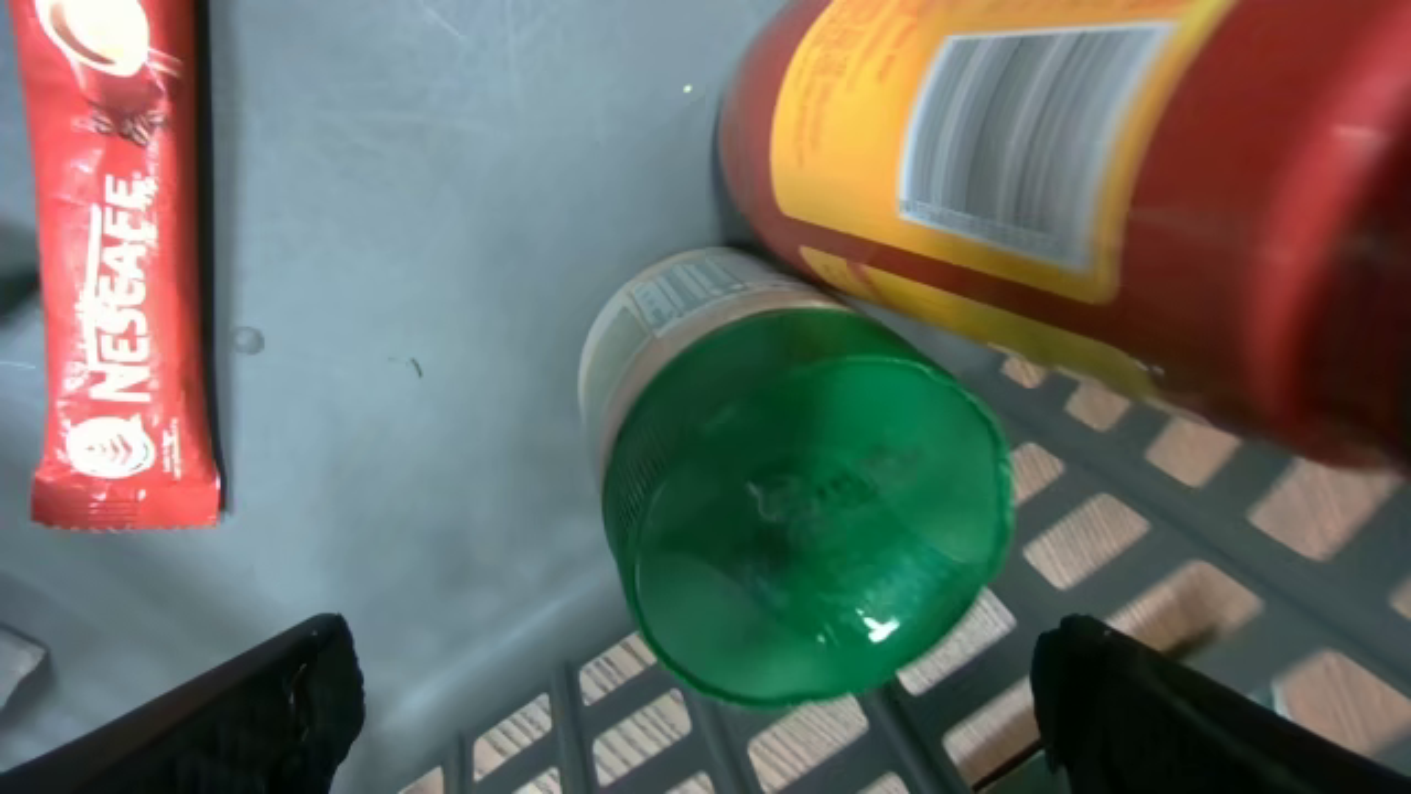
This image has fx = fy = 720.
depth reading for the green cap: 107 mm
width of the green cap in scene: 61 mm
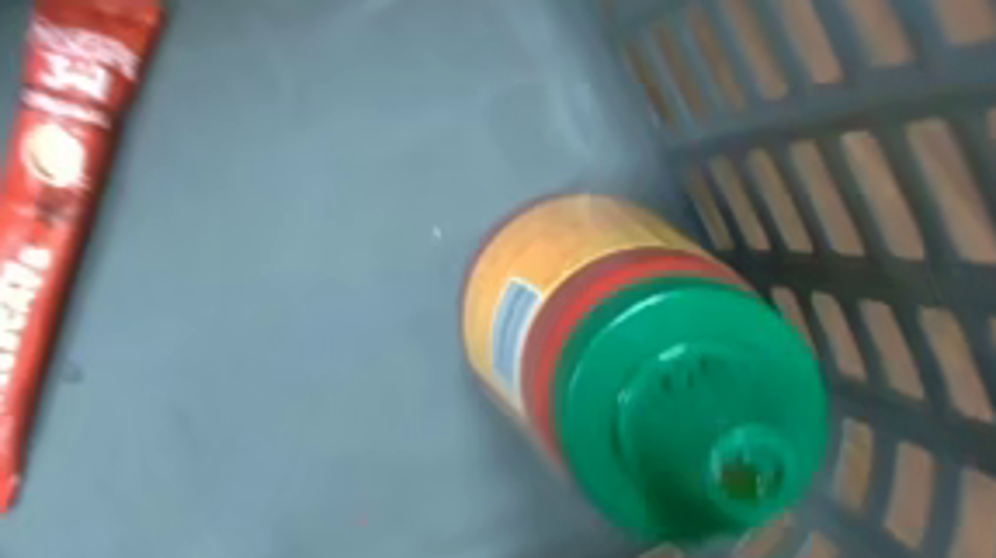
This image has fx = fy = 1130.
depth reading for the green cap: 166 mm
